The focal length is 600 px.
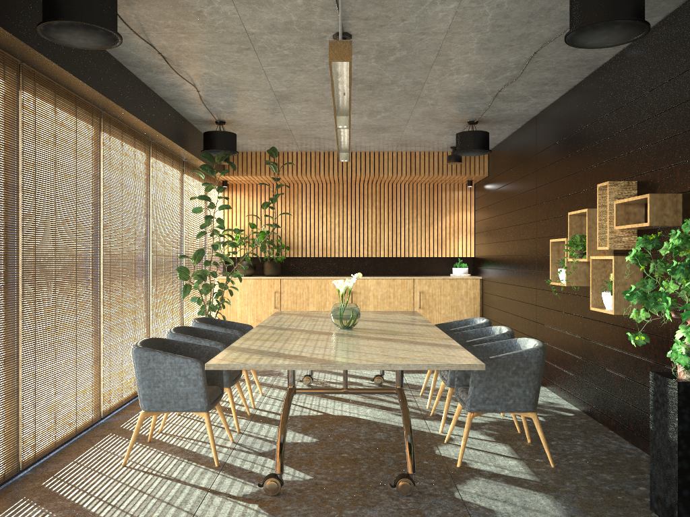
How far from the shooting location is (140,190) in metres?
6.98

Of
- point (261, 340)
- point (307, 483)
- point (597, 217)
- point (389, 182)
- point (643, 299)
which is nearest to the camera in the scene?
point (643, 299)

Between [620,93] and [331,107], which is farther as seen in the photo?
[331,107]

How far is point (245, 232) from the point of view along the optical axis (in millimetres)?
11641

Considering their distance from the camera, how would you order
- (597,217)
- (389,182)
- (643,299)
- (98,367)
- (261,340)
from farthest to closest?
(389,182), (98,367), (597,217), (261,340), (643,299)

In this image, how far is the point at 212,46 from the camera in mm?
5305

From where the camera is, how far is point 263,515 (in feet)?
12.3

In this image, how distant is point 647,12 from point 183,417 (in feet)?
17.9

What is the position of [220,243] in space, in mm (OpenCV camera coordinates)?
(-2116, -257, 10114)

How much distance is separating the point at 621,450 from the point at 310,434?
2676mm

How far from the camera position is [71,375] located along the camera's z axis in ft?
17.2

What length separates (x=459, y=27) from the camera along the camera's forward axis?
4858 mm

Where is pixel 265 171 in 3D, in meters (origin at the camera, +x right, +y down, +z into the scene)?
(-1.41, -1.54, 10.57)

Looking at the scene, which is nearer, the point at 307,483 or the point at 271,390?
the point at 307,483

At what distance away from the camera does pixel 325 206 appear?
11.6m

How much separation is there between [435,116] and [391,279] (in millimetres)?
3857

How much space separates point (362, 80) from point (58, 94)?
9.62 feet

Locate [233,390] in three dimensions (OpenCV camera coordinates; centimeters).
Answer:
(-136, 161, 727)

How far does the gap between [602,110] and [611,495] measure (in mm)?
3566

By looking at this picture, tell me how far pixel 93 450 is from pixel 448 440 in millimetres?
3028

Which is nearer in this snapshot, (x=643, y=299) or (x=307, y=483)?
(x=643, y=299)

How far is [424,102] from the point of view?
23.6ft

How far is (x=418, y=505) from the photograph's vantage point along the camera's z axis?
389cm
